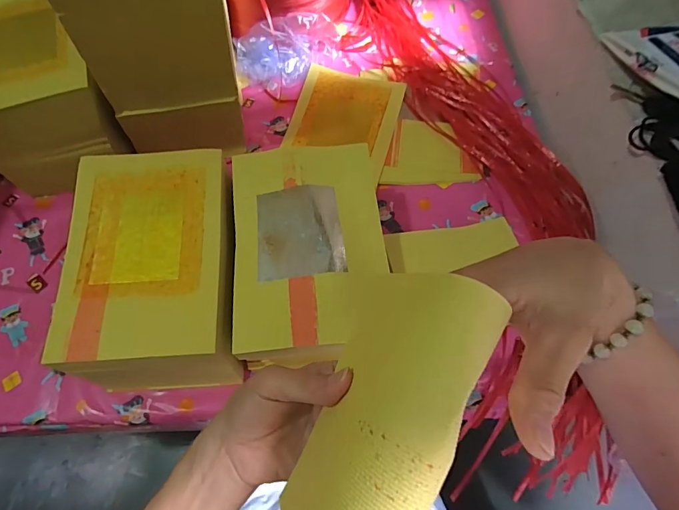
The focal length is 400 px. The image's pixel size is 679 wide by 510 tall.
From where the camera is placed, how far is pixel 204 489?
0.832 feet

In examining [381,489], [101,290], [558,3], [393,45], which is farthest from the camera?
[393,45]

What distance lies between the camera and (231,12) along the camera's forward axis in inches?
24.49

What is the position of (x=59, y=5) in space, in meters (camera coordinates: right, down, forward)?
(-0.262, -0.234, 0.346)

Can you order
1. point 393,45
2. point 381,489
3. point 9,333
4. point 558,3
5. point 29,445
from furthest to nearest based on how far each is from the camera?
1. point 29,445
2. point 393,45
3. point 558,3
4. point 9,333
5. point 381,489

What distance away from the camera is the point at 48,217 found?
523mm

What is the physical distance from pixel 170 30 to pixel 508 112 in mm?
485

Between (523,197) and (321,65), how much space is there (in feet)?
1.264

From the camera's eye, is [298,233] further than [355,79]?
No

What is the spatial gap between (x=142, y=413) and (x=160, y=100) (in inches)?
14.85

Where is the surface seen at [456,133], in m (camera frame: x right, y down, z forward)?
(0.172, -0.182, 0.611)

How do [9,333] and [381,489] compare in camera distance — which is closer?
[381,489]

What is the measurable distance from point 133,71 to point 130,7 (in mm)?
74

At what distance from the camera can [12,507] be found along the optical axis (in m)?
0.972

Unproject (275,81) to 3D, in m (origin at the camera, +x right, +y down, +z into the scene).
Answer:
(-0.109, -0.290, 0.653)

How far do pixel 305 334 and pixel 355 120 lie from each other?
15.79 inches

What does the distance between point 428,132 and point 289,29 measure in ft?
0.923

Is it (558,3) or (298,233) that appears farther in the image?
(558,3)

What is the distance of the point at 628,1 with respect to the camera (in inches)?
21.71

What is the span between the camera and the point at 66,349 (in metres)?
0.344

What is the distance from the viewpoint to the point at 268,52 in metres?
0.635

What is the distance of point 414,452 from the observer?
0.565ft

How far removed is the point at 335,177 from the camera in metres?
0.428
